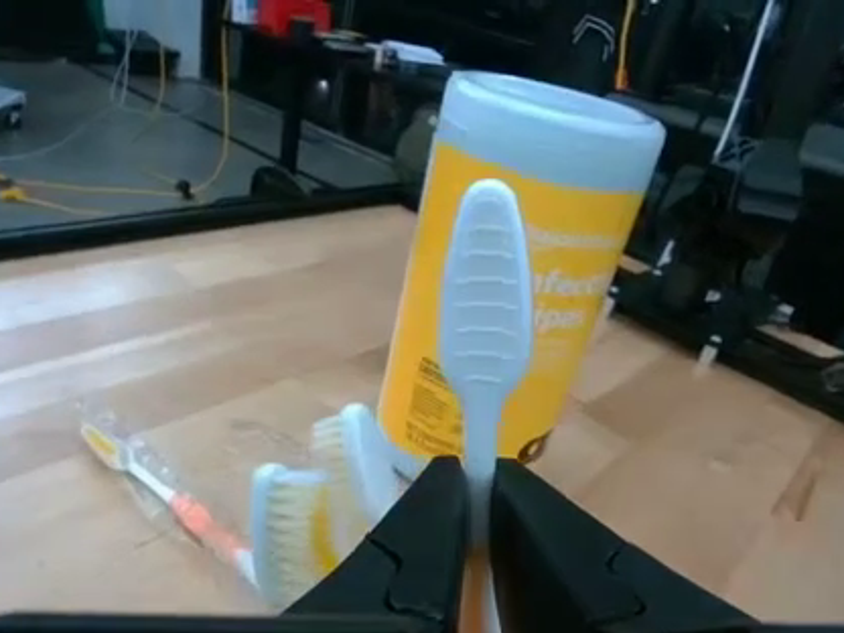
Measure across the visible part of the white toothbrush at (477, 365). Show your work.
Actual size ≈ 1.3 cm
Edges: (443, 365), (528, 365)
Size in pixels = 528 − 443 = 85 px
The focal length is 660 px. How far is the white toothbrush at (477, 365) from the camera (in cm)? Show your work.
Distance from the camera = focal length × actual size / size in pixels = 660 × 1.3 / 85 = 10.1 cm
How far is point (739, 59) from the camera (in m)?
1.004
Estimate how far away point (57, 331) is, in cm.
43.9
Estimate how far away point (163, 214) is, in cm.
59.9
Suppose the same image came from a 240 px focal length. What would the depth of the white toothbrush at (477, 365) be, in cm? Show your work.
Distance from the camera = focal length × actual size / size in pixels = 240 × 1.3 / 85 = 3.7 cm
